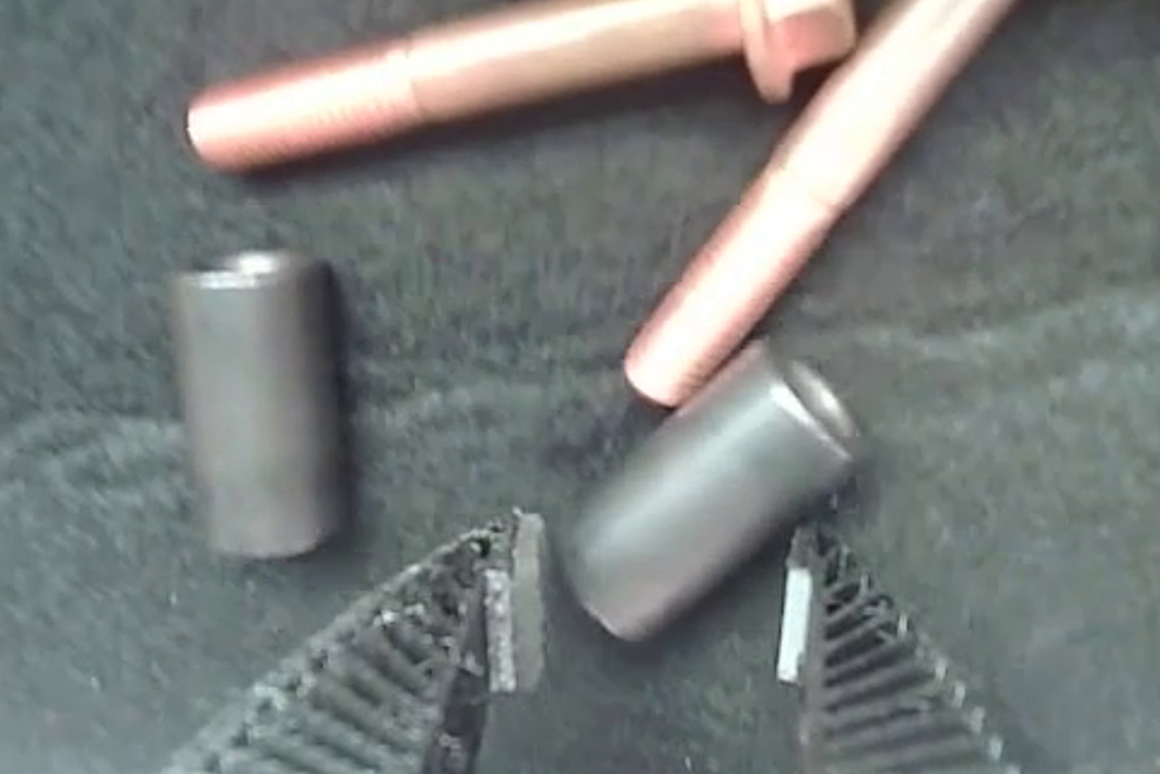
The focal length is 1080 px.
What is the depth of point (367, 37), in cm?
12.9
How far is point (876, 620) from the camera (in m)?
0.11
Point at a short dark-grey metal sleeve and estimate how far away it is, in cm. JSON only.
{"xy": [710, 490], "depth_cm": 12.4}
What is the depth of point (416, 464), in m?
0.14
